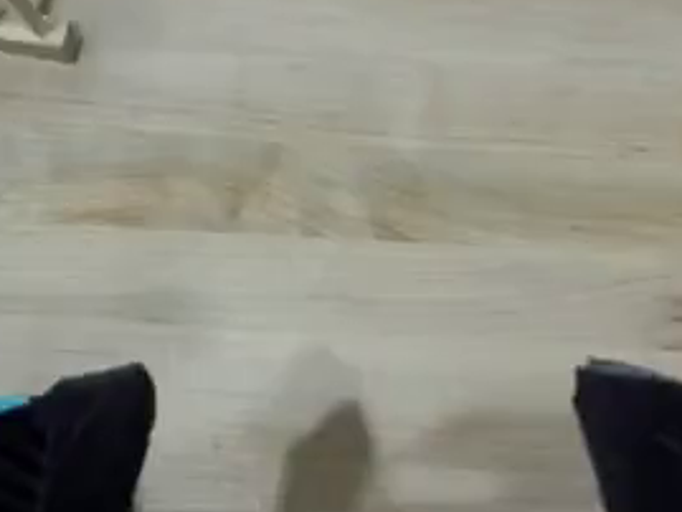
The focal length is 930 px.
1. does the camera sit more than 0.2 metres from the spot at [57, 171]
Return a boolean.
true
